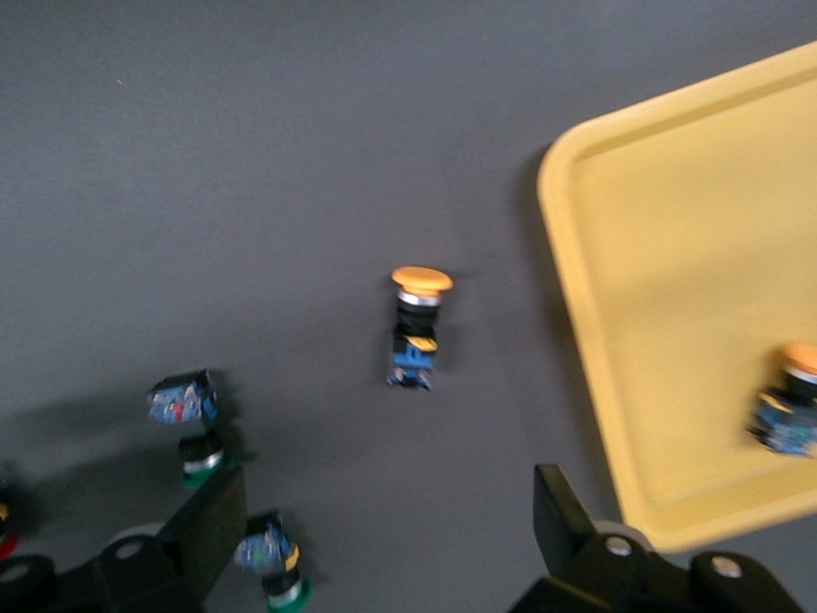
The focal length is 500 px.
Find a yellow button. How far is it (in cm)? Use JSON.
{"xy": [421, 281], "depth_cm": 32.1}
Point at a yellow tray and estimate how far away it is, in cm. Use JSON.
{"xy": [679, 197], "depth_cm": 33.4}
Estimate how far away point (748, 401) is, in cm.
38.2
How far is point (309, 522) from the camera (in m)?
0.41
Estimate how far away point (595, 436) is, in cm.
39.1
